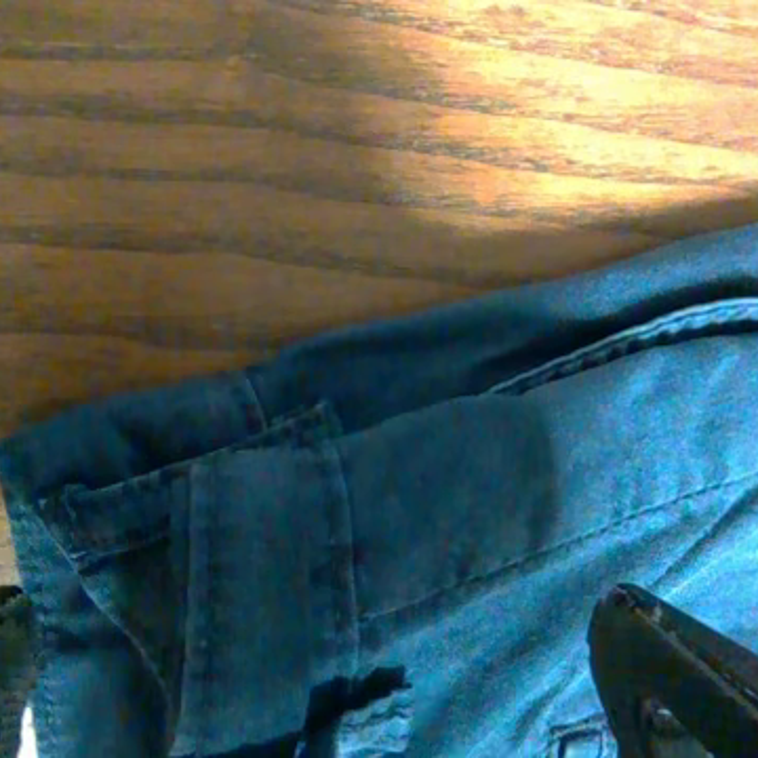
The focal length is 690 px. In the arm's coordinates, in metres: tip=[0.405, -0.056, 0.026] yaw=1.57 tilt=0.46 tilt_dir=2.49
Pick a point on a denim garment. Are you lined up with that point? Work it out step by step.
Denim garment: at (329, 529)
Going straight down, the gripper lands at: (285, 578)
Error right in the picture ≈ 0.008 m
Error up in the picture ≈ 0.007 m
Picture right, in the arm's axes = (cos(yaw), sin(yaw)) = (cos(1.57), sin(1.57)) = (0.001, 1.000)
Picture up, in the arm's axes = (-sin(yaw), cos(yaw)) = (-1.000, 0.001)
Move = error right * picture right + error up * picture up = 0.008 * (0.001, 1.000) + 0.007 * (-1.000, 0.001) = (-0.007, 0.008) m
Target = tip + move = (0.405, -0.056) + (-0.007, 0.008) = (0.398, -0.048) m
Distance to move = sqrt((-0.007)^2 + 0.008^2) = 0.011 m
Lined up (within 0.02 m)? 0.011 < 0.02, so yes
